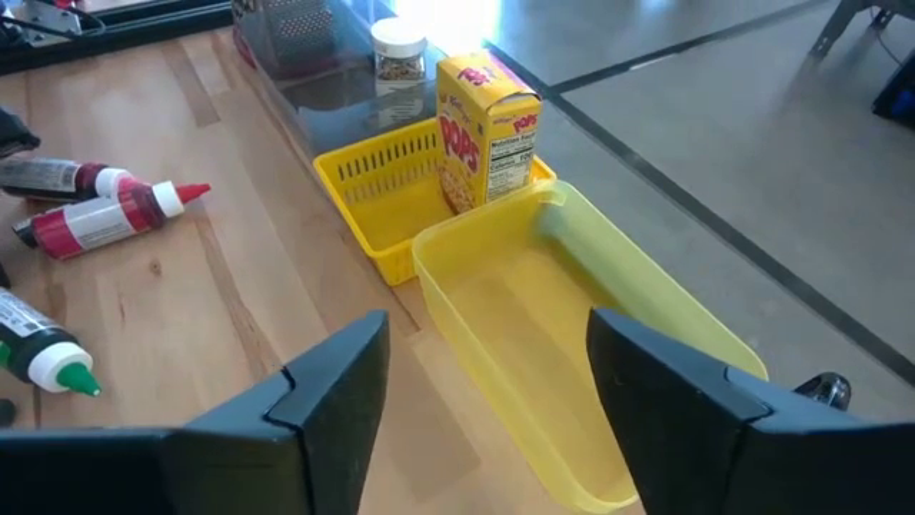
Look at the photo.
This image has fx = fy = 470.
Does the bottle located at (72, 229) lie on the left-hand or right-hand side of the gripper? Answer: left
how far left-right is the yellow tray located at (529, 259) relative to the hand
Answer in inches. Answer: right 2 inches
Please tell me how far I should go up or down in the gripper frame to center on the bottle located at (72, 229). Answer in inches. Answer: down 2 inches
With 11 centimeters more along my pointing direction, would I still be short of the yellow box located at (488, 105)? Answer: yes
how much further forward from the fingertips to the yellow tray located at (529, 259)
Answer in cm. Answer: 24 centimeters
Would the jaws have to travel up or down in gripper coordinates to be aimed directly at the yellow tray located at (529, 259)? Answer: down
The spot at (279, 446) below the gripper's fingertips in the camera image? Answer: yes
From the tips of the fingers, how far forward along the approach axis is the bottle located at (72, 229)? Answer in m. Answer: 0.23 meters
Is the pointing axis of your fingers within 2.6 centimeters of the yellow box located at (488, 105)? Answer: no
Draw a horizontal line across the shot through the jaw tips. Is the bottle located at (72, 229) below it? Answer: no
